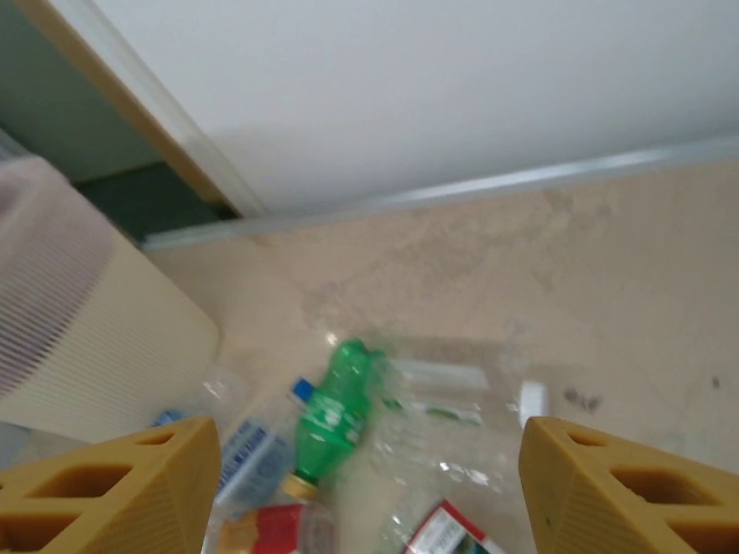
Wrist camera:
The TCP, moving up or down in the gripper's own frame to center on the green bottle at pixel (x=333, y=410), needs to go 0.237 metres down.
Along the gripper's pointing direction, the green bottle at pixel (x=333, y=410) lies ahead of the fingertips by 0.258 metres.
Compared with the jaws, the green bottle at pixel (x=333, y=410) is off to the left.
